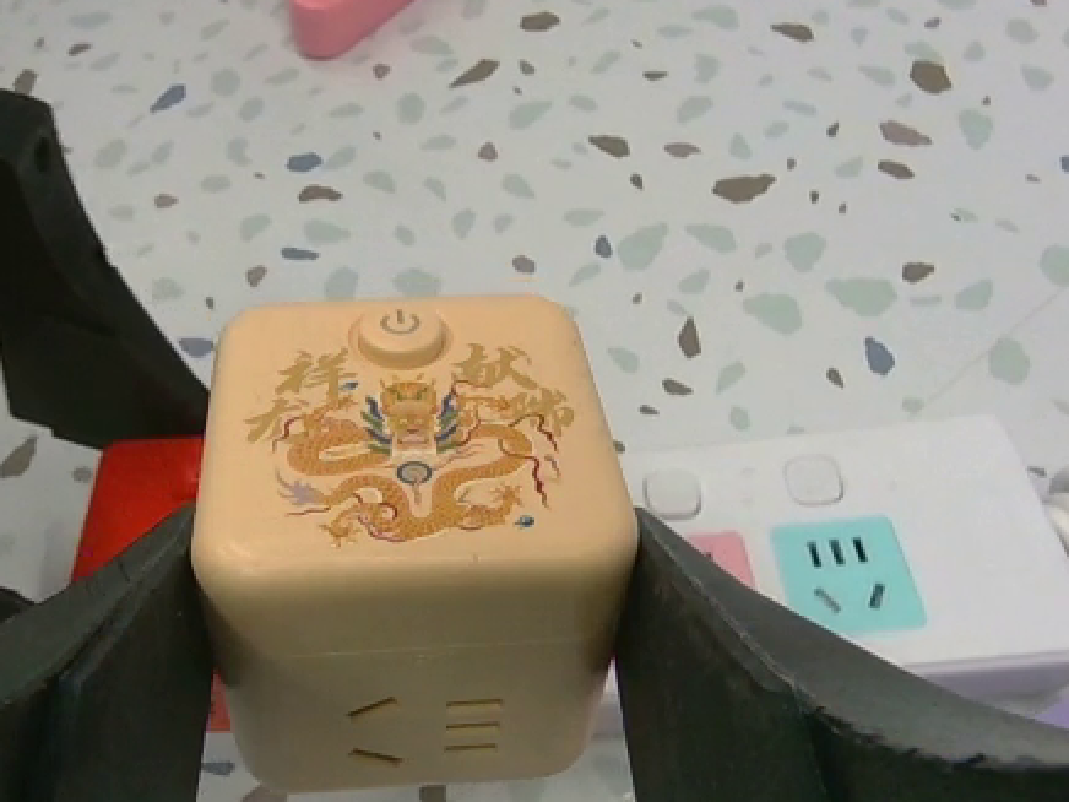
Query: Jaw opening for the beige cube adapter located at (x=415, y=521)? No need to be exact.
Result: 5 cm
